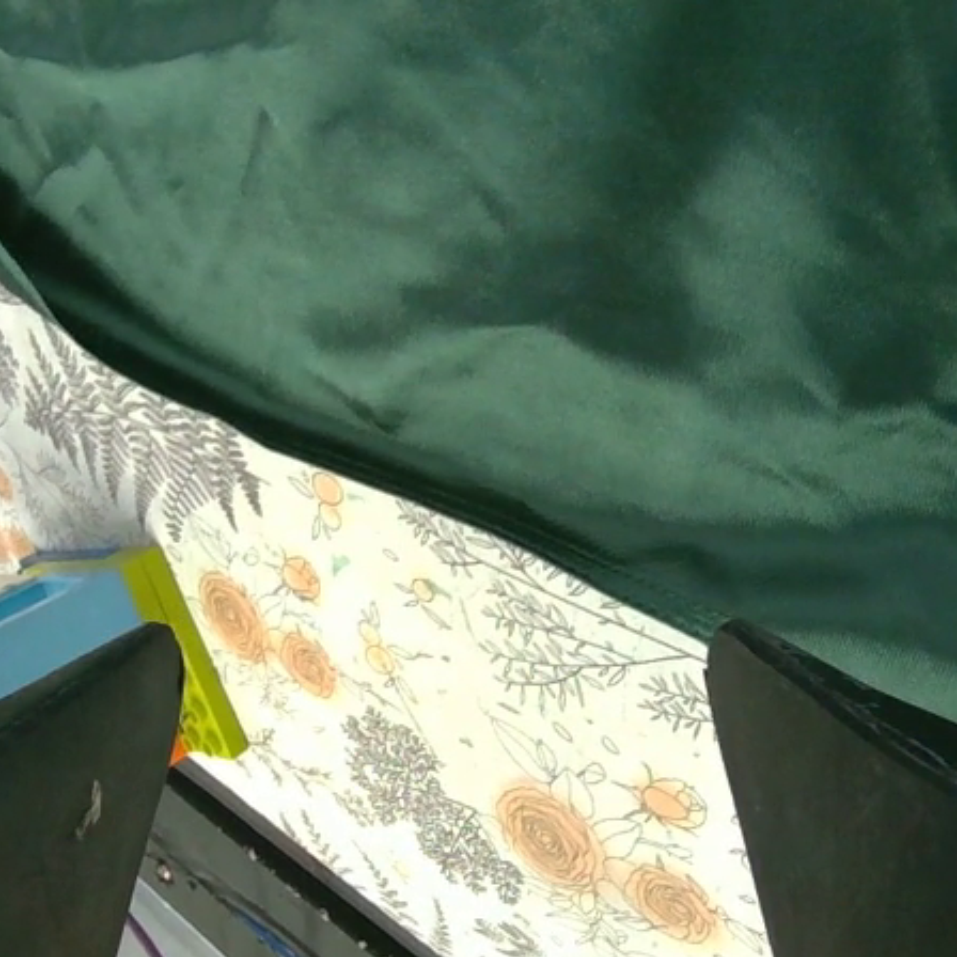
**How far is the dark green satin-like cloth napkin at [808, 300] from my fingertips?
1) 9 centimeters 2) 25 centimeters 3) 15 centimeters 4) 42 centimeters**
1

